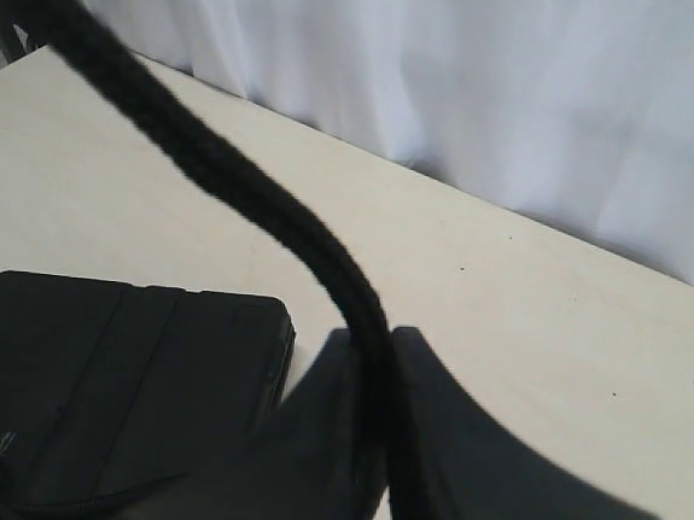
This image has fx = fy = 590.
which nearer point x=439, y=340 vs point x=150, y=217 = Point x=439, y=340
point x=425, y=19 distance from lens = 462 mm
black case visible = Yes
